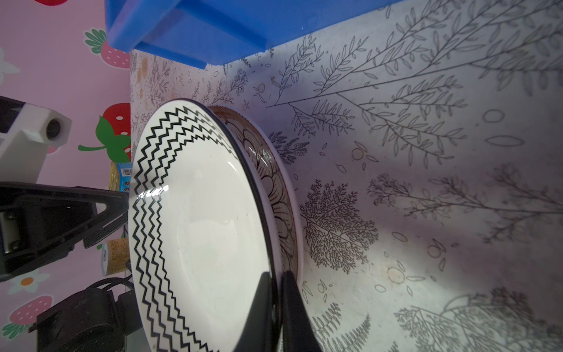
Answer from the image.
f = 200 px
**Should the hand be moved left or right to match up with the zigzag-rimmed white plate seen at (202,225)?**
left

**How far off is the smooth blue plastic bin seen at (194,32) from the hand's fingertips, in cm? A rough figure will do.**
about 17 centimeters

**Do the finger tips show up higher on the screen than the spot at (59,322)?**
yes

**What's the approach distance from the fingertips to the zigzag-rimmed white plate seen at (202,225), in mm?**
about 88 millimeters

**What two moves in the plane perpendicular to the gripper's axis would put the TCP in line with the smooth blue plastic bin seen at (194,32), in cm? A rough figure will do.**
left by 6 centimeters, then up by 11 centimeters

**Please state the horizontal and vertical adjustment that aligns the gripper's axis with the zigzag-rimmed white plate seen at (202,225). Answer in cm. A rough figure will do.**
left by 7 centimeters, then down by 4 centimeters

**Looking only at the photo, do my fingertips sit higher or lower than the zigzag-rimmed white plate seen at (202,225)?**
lower

